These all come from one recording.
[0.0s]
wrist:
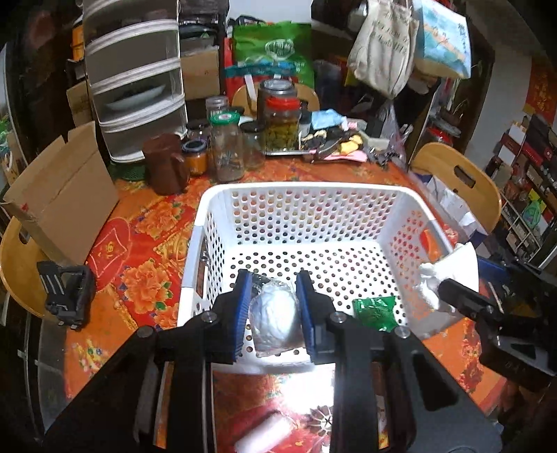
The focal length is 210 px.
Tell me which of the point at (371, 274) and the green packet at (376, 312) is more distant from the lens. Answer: point at (371, 274)
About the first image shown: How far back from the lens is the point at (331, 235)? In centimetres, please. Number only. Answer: 33.2
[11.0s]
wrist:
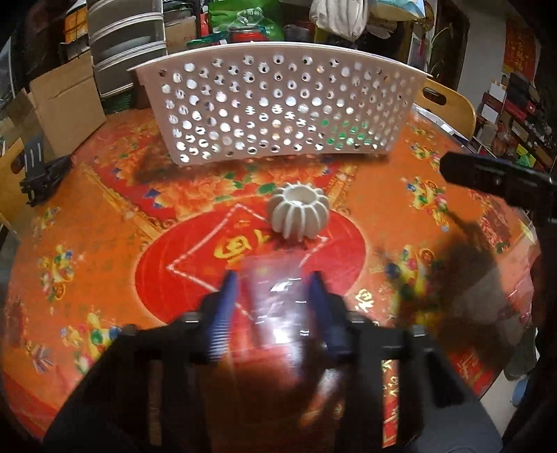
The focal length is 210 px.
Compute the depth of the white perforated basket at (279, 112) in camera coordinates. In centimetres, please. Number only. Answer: 17.0
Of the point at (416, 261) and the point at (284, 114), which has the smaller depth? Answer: point at (416, 261)
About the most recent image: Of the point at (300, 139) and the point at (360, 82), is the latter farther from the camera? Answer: Nope.
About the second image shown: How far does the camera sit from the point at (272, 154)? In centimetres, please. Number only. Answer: 21.0
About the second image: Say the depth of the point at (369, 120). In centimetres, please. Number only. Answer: 18.4
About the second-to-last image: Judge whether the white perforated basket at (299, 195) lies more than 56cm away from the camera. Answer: Nope.
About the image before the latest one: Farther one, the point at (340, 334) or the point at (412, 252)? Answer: point at (412, 252)
